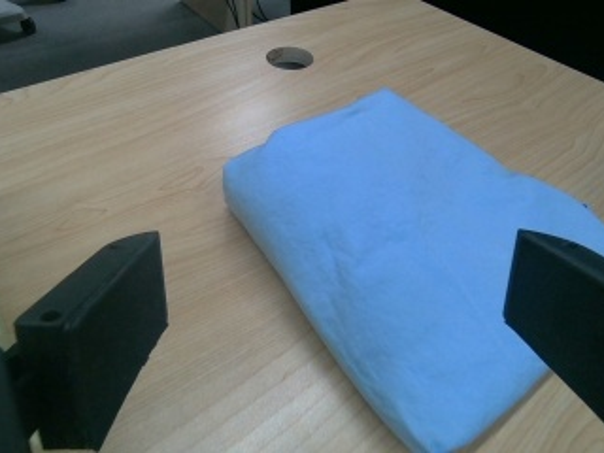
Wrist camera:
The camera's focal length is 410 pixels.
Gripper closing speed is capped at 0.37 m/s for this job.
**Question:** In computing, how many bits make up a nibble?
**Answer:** Four

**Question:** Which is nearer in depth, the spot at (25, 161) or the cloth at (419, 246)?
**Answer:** The cloth at (419, 246).

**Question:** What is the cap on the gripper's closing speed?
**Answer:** 0.37 m/s

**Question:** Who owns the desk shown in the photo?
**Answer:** Can't tell from the photo

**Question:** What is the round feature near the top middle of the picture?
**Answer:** A hole in the desk

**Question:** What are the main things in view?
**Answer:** Blue folded cloth, wooden desk, black gripper fingers, cable hole, floor

